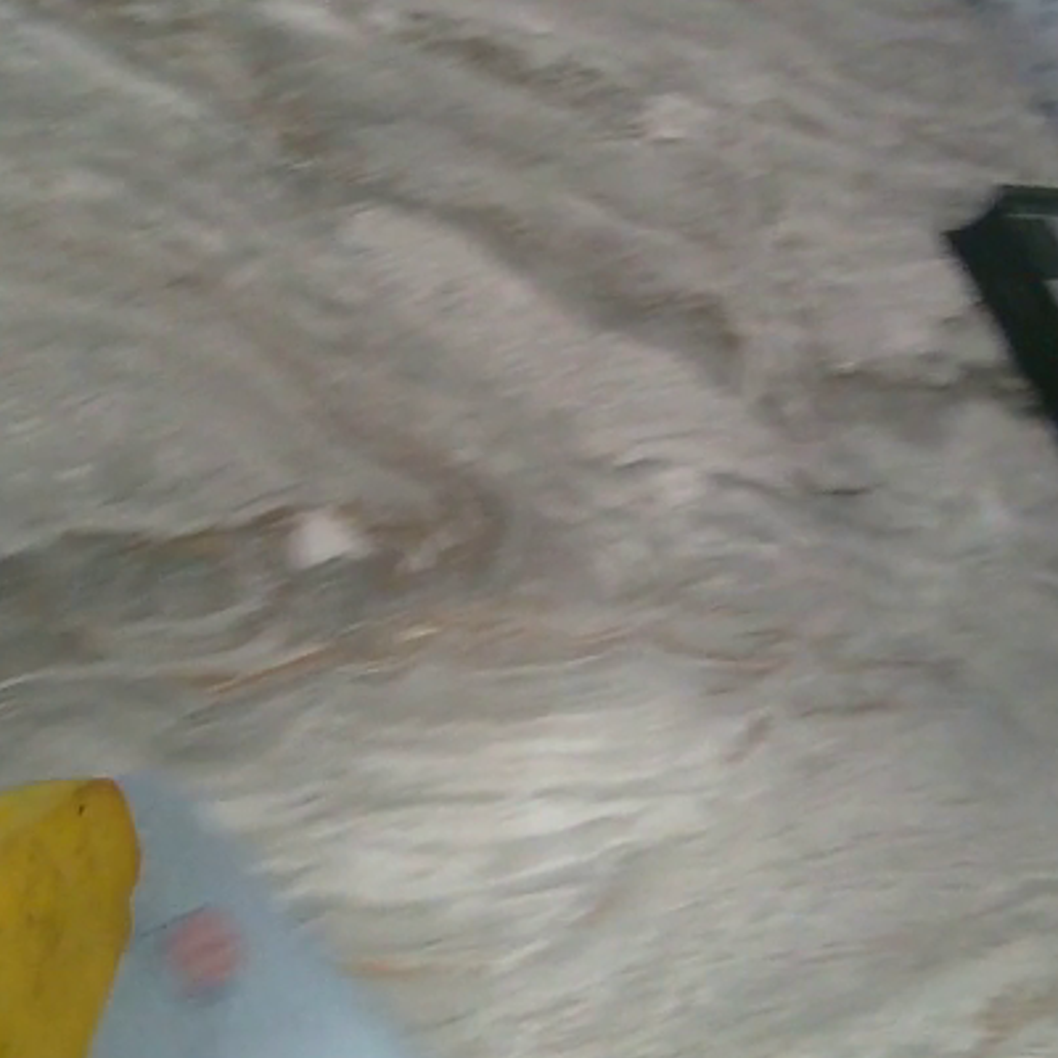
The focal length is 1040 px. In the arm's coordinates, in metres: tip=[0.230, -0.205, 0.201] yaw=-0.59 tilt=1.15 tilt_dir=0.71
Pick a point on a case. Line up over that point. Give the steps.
Case: pixel (239, 1003)
Spot straight below the gripper: (303, 995)
Error right in the picture ≈ -0.011 m
Error up in the picture ≈ -0.002 m
Picture right, in the arm's axes = (cos(yaw), sin(yaw)) = (cos(-0.59), sin(-0.59)) = (0.831, -0.556)
Picture up, in the arm's axes = (-sin(yaw), cos(yaw)) = (0.556, 0.831)
Move = error right * picture right + error up * picture up = -0.011 * (0.831, -0.556) + (-0.002) * (0.556, 0.831) = (-0.010, 0.004) m
Target = tip + move = (0.230, -0.205) + (-0.010, 0.004) = (0.220, -0.201) m
Length of the move = sqrt((-0.010)^2 + 0.004^2) = 0.011 m
Lined up before moving (within 0.02 m)? 0.011 < 0.02, so yes
